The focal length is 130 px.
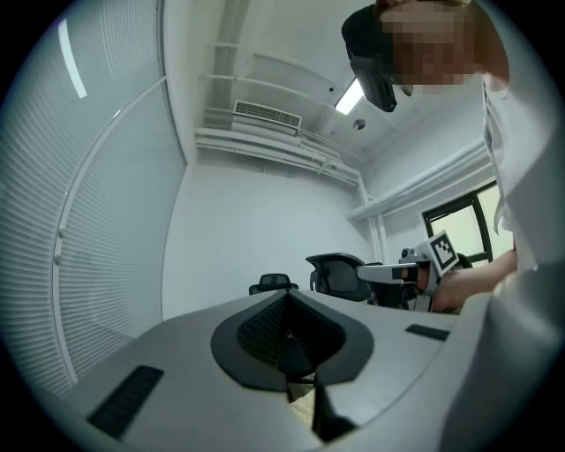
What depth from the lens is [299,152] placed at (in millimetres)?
1874

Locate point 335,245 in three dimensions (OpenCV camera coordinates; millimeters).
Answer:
(872, 343, 2149)

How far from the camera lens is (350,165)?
8.716 ft

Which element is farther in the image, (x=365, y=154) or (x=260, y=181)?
(x=365, y=154)

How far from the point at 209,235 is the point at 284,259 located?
100.5 centimetres

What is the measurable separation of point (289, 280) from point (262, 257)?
0.490m

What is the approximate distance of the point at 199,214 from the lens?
5.008 feet

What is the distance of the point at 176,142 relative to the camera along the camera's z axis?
3.443 feet

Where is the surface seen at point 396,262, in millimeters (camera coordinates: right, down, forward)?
(1868, 612, 1769)

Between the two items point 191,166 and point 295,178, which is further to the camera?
point 295,178

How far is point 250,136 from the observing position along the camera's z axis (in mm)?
1595

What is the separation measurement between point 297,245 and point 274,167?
1435 mm

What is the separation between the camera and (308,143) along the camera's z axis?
1.955 meters

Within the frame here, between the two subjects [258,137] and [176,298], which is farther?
[258,137]

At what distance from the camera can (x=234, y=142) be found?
1.653 m

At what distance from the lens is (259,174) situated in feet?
6.874

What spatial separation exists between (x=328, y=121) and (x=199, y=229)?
2.465 m
